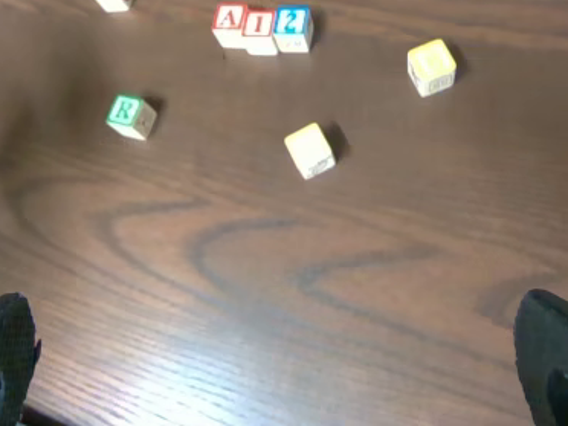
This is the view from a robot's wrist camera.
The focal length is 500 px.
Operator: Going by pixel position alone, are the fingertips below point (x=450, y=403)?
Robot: no
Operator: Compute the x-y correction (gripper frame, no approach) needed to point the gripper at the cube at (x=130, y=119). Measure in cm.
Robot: left by 12.7 cm, down by 9.3 cm
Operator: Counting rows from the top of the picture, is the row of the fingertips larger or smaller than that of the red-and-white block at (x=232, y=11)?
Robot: larger
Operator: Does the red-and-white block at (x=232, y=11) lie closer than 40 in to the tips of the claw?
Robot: yes
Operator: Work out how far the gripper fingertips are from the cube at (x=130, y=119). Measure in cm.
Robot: 38.4 cm
